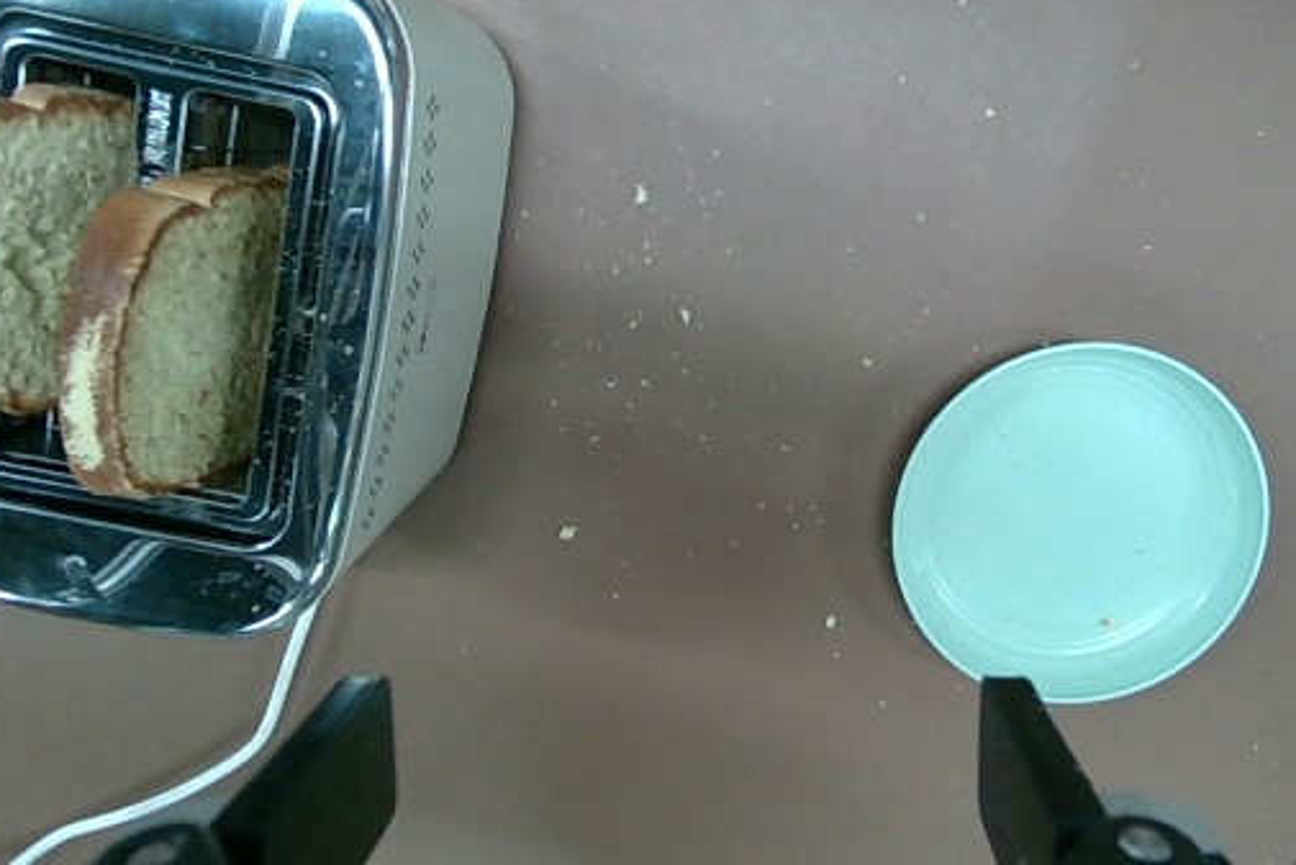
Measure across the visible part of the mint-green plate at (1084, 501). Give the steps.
Physical size ≈ 19.8 cm
Edges: (909, 464), (1256, 576)
Size in pixels = √((1256 - 909)² + (576 - 464)²) = 365 px
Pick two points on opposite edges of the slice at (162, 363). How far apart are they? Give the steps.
Physical size ≈ 10.3 cm
Edges: (146, 496), (185, 173)
Size in pixels = √((185 - 146)² + (496 - 173)²) = 325 px
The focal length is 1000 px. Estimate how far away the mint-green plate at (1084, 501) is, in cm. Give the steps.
Distance from the camera = focal length · physical size / size in pixels = 1000 · 19.8 / 365 = 54.2 cm
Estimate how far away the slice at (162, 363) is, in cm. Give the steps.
Distance from the camera = focal length · physical size / size in pixels = 1000 · 10.3 / 325 = 31.7 cm
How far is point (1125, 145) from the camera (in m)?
0.507
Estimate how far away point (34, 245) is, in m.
0.314
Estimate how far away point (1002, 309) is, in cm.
52.0
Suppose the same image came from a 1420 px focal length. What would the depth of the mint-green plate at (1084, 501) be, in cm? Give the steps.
Distance from the camera = focal length · physical size / size in pixels = 1420 · 19.8 / 365 = 77.0 cm
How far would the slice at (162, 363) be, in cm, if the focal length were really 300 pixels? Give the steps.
Distance from the camera = focal length · physical size / size in pixels = 300 · 10.3 / 325 = 9.5 cm
